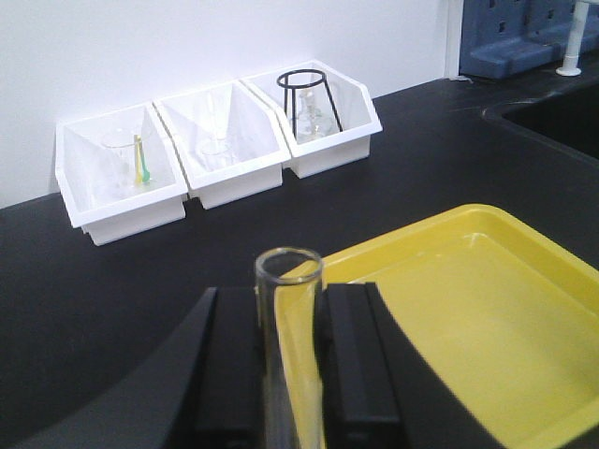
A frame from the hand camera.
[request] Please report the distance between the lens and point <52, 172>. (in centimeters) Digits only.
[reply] 78.4
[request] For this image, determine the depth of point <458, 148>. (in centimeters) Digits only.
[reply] 75.6
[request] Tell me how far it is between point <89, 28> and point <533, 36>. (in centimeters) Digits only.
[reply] 89.3
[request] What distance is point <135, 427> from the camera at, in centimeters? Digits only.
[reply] 6.4
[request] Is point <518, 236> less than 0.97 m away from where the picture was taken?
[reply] yes
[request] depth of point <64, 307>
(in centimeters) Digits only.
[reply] 55.9
